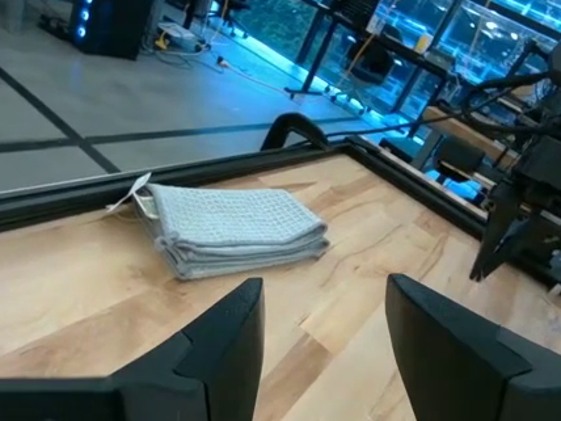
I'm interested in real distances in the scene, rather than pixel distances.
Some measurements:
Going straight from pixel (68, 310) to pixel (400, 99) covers 180.6 inches.
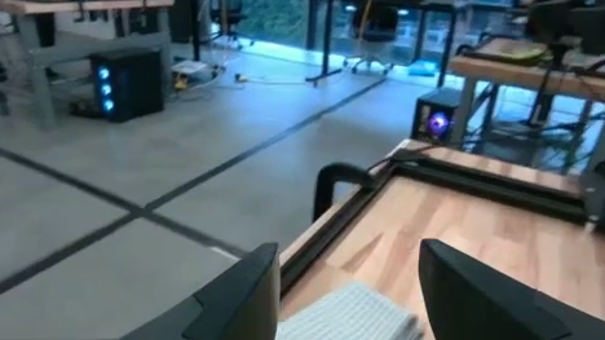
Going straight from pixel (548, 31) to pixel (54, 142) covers 123.7 inches.
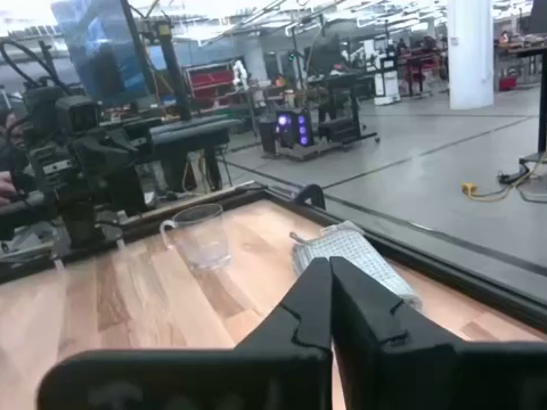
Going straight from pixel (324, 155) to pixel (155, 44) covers 139.2 inches.
